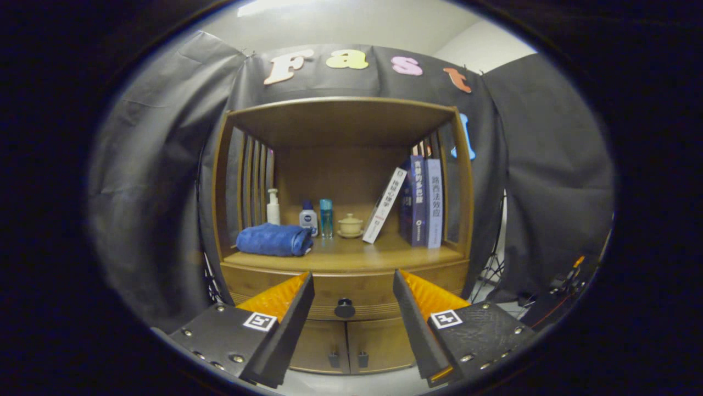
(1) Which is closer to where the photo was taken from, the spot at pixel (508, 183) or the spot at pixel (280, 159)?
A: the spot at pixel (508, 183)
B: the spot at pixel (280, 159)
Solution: B: the spot at pixel (280, 159)
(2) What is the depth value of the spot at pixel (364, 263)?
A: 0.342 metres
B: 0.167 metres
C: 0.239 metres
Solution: A: 0.342 metres
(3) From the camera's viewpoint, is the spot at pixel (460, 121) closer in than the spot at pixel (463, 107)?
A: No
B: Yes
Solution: B: Yes
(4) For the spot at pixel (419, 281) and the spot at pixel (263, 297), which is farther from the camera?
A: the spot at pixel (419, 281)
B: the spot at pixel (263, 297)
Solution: A: the spot at pixel (419, 281)
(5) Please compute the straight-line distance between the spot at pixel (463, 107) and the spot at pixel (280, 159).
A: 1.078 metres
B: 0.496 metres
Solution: A: 1.078 metres
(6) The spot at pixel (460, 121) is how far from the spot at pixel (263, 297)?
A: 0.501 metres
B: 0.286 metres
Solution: A: 0.501 metres
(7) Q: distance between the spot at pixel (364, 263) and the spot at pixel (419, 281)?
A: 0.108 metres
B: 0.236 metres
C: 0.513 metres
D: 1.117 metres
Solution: B: 0.236 metres
